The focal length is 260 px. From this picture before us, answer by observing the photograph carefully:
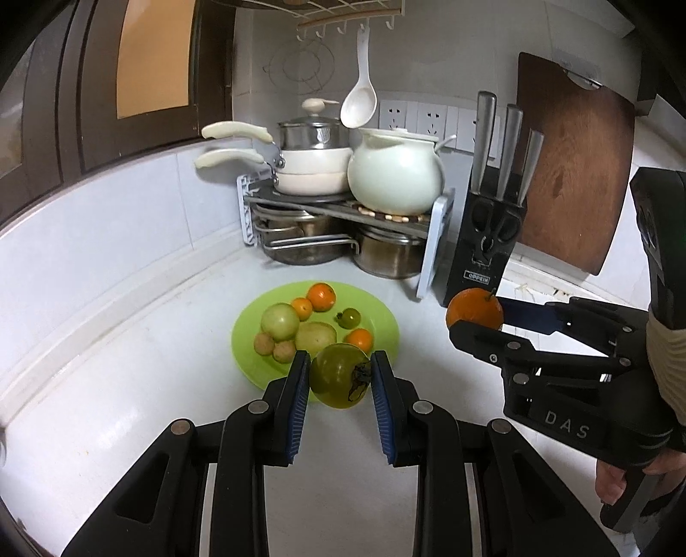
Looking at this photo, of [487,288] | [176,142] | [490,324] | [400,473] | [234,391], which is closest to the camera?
[490,324]

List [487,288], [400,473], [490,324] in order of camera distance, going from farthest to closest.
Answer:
[487,288] > [400,473] > [490,324]

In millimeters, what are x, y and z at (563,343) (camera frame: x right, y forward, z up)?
(394, 335, -93)

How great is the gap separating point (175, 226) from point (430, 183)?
449 millimetres

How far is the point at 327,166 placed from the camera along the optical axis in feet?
1.399

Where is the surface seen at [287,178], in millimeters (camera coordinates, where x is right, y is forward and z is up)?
(-94, 441, 204)

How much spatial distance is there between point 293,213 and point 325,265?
0.128m

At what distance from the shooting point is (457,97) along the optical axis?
37.5cm

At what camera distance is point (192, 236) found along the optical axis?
46.2 centimetres

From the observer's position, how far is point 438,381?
0.298 m

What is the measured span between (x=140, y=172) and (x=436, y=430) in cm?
50.0

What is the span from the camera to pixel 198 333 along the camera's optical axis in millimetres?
351

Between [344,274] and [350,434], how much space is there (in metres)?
0.308

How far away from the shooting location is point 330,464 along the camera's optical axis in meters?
0.215

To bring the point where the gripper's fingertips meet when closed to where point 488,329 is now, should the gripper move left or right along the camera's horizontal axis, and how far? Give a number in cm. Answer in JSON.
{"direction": "right", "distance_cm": 8.3}

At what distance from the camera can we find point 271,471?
8.01 inches

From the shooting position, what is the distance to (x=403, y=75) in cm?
40.0

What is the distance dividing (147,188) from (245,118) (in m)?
0.277

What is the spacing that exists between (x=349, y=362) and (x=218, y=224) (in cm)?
51.0

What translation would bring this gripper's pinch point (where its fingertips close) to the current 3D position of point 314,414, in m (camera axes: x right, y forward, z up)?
(-0.027, 0.132, -0.098)

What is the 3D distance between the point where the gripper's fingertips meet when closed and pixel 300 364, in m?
0.029

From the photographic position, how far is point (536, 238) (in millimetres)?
409

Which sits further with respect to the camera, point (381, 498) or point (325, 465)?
point (325, 465)

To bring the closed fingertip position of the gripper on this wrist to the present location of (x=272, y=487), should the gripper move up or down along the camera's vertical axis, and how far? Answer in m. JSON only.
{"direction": "down", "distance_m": 0.148}

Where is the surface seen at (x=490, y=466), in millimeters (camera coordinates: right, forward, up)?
(41, 51, -48)

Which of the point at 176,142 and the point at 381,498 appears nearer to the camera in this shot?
the point at 381,498
